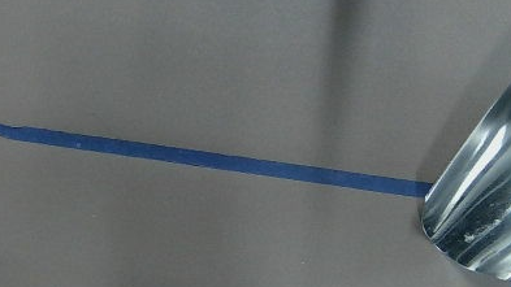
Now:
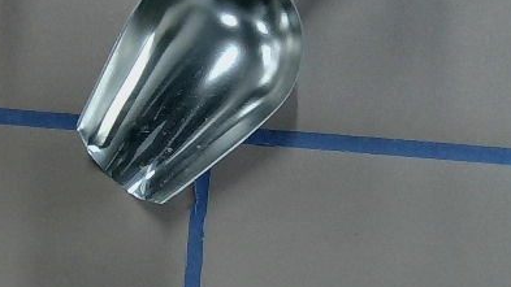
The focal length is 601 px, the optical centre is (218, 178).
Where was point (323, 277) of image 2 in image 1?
out of view
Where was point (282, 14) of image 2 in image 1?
out of view
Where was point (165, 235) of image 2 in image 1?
out of view
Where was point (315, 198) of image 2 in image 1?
out of view
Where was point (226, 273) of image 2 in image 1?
out of view
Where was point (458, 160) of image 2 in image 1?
out of view
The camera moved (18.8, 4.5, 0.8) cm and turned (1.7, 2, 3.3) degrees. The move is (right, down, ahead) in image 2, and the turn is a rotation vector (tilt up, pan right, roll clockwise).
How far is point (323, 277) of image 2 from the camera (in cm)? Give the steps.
Match in image 1: out of view, so can't triangulate
Depth by eye ≈ 36.2 cm
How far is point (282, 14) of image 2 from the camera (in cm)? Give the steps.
Match in image 1: out of view, so can't triangulate
Depth by eye ≈ 32.4 cm
